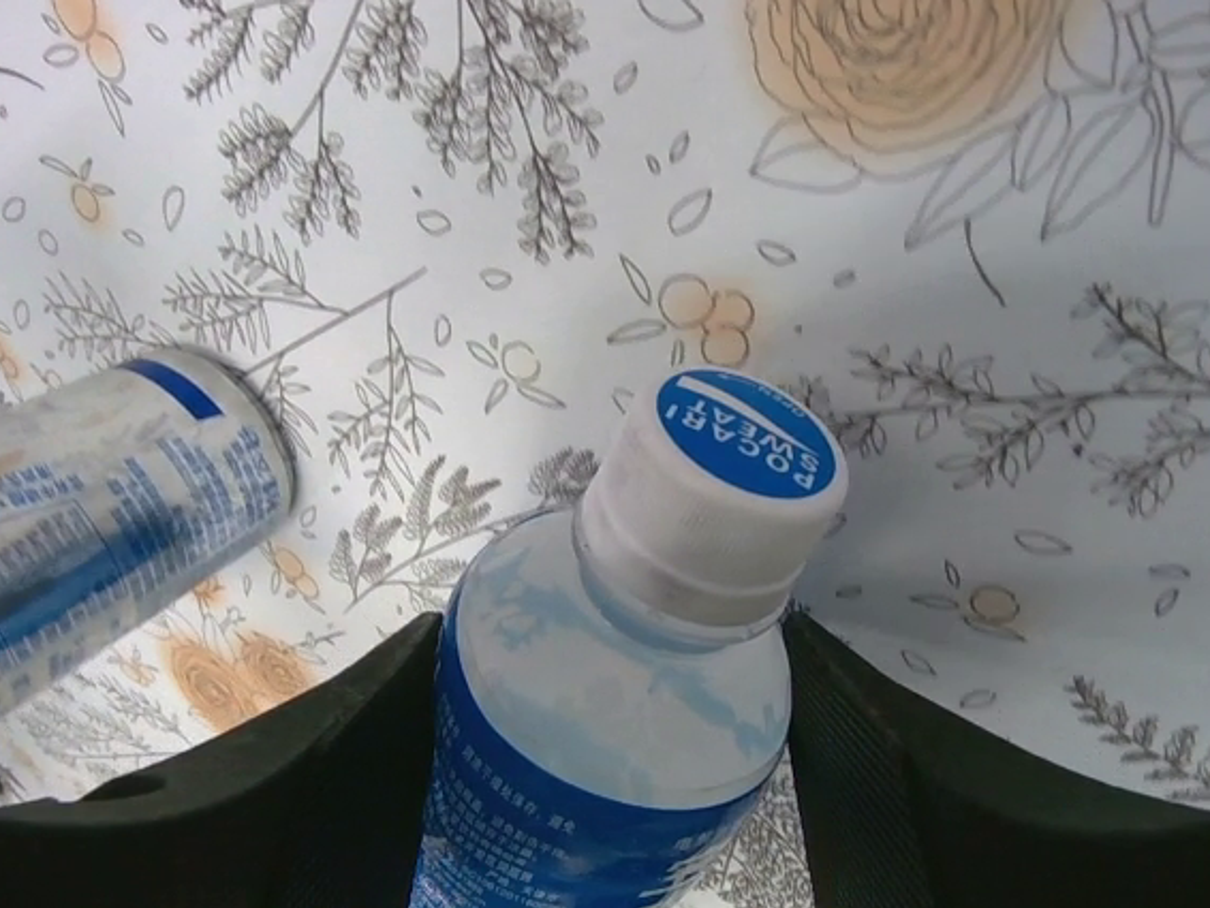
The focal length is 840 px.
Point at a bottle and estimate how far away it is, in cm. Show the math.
Location: (614, 663)
Edges: (440, 668), (781, 750)
Apparent size = √((781 − 440)² + (750 − 668)²) = 351 px
Physical size ≈ 4.9 cm
Distance from the camera = focal length × physical size ÷ apparent size = 840 × 4.9 ÷ 351 = 11.7 cm
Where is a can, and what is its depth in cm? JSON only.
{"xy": [97, 496], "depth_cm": 16.2}
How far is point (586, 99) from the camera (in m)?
0.13
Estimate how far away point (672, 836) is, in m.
0.11
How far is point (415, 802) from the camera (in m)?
0.12
